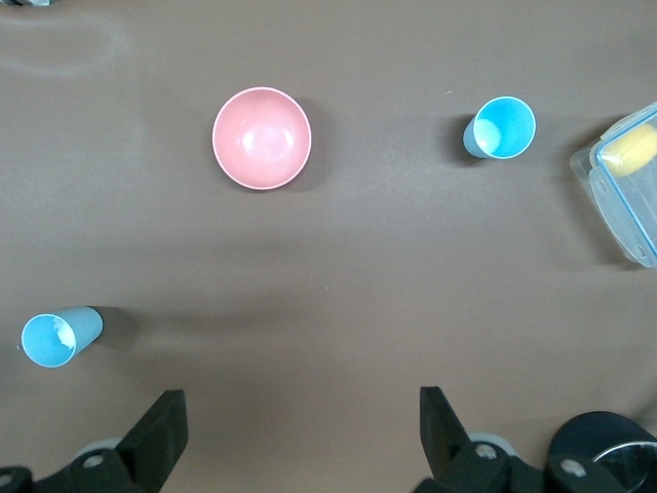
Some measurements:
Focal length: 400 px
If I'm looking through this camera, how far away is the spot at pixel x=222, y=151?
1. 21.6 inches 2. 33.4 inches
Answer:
1. 21.6 inches
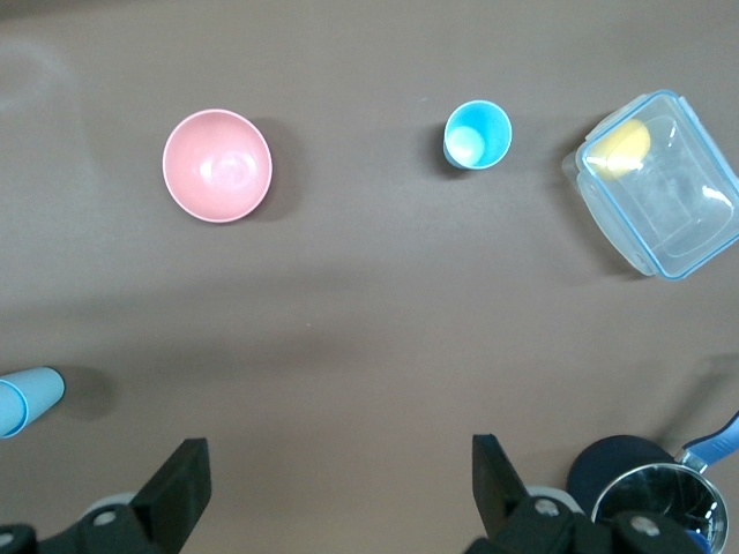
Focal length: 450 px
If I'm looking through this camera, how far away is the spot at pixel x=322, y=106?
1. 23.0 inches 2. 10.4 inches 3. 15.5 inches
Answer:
1. 23.0 inches
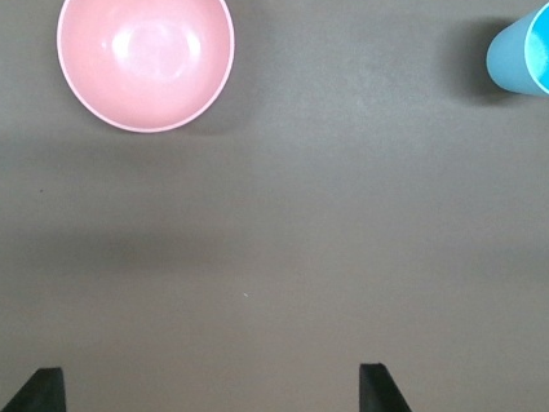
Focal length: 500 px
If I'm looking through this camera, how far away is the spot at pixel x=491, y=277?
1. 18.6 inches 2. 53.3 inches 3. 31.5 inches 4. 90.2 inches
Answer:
1. 18.6 inches
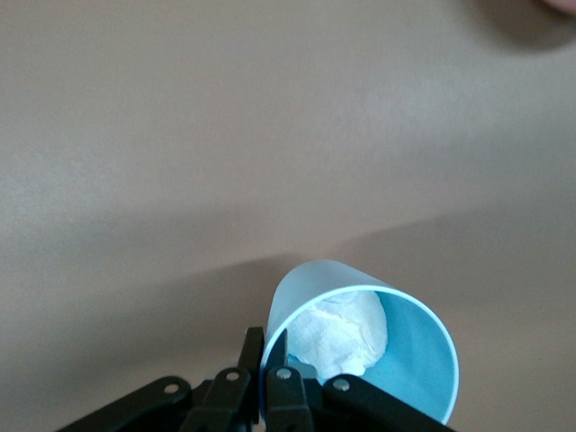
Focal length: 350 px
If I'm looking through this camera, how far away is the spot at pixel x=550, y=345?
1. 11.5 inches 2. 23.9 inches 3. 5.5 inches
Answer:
1. 11.5 inches
